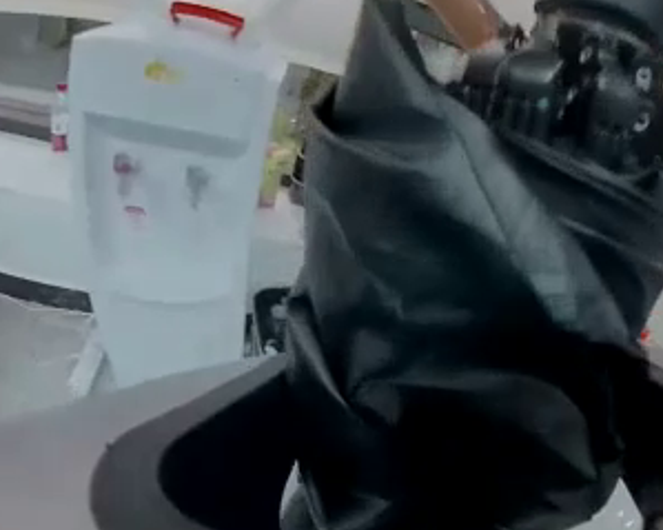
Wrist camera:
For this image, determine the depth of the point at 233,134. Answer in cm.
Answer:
46.9 cm.
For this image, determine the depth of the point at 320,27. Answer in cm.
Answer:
87.5 cm.
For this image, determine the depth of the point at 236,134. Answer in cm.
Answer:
47.0 cm.
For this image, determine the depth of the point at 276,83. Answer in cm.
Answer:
42.9 cm.
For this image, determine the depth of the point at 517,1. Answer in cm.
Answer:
82.2 cm.
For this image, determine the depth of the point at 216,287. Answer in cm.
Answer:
65.3 cm.
